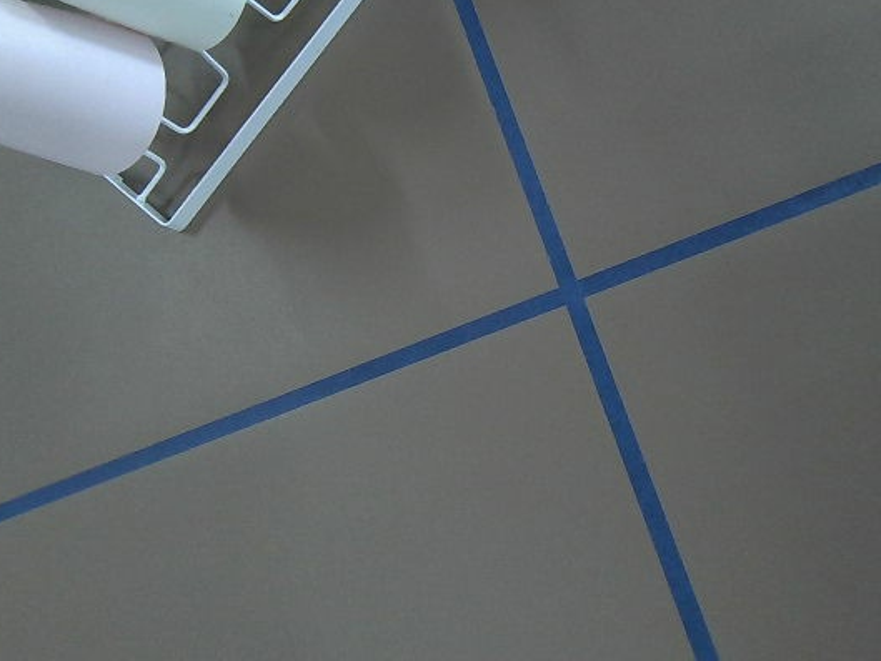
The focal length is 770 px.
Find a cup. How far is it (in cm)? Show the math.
Location: (69, 85)
Edges: (43, 156), (78, 14)
Size in pixels = √((78 - 43)² + (156 - 14)²) = 146 px
True size ≈ 6.6 cm
Depth = focal length × true size / size in pixels = 770 × 6.6 / 146 = 34.8 cm
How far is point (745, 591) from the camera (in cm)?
35.5
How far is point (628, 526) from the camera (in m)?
0.372
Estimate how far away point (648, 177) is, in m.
0.402
